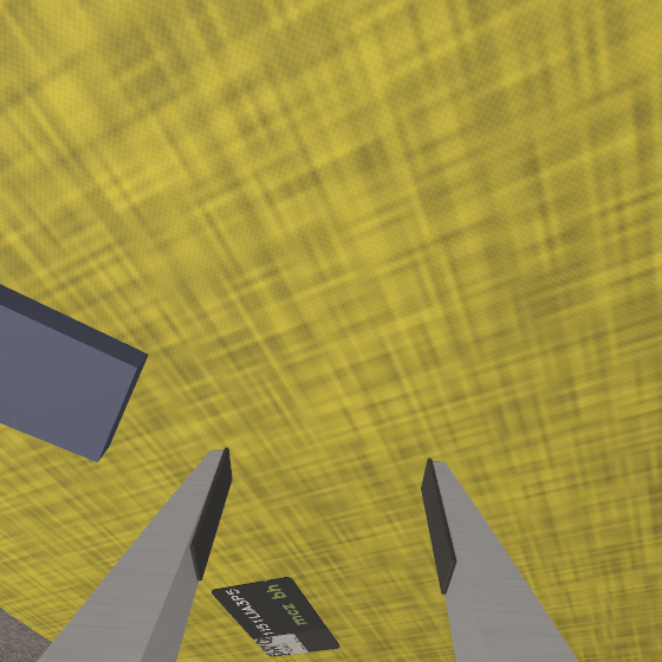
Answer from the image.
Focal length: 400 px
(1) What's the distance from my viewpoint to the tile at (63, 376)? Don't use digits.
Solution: Sixteen centimetres.
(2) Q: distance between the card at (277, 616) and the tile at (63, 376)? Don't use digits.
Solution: Twenty centimetres.
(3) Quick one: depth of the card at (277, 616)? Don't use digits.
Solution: Twenty-five centimetres.
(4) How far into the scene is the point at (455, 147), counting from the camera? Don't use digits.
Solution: Twelve centimetres.
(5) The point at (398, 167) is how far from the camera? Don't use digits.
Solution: Twelve centimetres.
